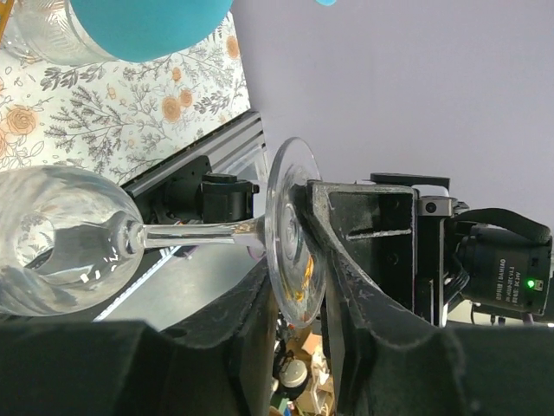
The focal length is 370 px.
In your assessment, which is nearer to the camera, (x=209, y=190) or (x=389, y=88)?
(x=209, y=190)

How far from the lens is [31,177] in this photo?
15.3cm

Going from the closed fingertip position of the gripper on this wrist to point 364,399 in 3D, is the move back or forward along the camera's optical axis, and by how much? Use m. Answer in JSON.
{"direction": "back", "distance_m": 0.090}

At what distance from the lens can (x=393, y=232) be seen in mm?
194

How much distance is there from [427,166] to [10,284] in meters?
0.72

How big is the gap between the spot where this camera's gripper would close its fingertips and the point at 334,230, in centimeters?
2.2

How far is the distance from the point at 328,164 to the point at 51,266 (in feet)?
2.35

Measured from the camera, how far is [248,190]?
526 millimetres

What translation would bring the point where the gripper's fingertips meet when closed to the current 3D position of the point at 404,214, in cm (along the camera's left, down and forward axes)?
(-5.8, -1.7, 4.7)

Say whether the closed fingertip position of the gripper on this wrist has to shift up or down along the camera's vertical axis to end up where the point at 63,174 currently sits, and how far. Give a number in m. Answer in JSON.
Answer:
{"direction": "up", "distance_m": 0.034}

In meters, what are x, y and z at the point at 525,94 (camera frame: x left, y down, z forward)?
(-0.424, -0.193, 0.595)

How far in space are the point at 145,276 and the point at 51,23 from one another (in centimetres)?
34.4

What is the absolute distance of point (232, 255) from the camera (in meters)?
0.77

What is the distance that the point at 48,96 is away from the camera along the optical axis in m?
0.43

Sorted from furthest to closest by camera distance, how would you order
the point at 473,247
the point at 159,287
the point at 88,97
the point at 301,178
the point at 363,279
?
the point at 159,287 → the point at 88,97 → the point at 473,247 → the point at 301,178 → the point at 363,279

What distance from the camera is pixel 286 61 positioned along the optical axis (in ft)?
2.47

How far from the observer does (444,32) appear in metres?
0.61

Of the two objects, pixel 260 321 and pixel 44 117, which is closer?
pixel 260 321

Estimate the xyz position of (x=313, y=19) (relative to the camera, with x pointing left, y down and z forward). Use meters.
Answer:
(-0.069, -0.350, 0.689)

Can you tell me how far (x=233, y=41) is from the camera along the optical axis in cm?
72.5

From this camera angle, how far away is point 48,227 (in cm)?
15.2

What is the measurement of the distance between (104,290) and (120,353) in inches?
6.04

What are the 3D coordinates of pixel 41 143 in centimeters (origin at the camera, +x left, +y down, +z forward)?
(25.4, -7.0, 42.6)

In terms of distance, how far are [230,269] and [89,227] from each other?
2.037 ft

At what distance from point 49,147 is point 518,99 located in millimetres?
697

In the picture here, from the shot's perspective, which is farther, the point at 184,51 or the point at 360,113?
the point at 360,113

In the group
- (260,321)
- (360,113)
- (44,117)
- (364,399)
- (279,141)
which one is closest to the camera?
(364,399)
